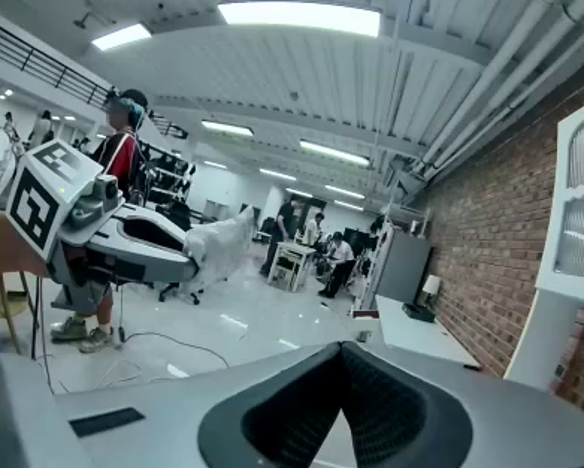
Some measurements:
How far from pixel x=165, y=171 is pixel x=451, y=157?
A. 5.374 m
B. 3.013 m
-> A. 5.374 m
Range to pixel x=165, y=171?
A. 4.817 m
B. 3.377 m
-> A. 4.817 m
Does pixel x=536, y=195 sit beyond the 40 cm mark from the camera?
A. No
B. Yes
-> B. Yes
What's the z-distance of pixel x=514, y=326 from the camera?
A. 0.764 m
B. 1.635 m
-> A. 0.764 m
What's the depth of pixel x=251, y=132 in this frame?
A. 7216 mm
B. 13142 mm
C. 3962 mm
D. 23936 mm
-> C. 3962 mm
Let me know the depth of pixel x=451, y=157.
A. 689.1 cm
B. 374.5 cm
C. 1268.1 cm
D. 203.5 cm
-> D. 203.5 cm
